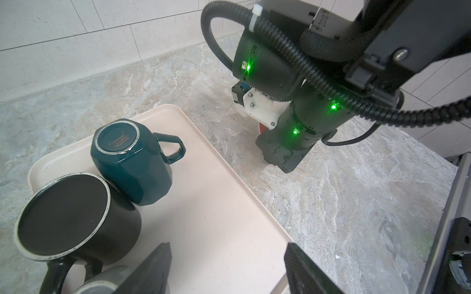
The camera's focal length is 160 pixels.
Input: Which way, left or right, should a helper shove the dark green mug seen at (131, 161), as seen by the camera, so the gap between it and the gripper shrinks?
Output: right
Input: If you stood in front of the camera facing into its lens, which hand would be on the side of the dark green mug seen at (131, 161): right or left?
Output: right
Input: If a loop walks image rows from top to bottom, which of the dark green mug seen at (131, 161) or the black mug seen at (79, 221) does it hit last?
Output: the black mug
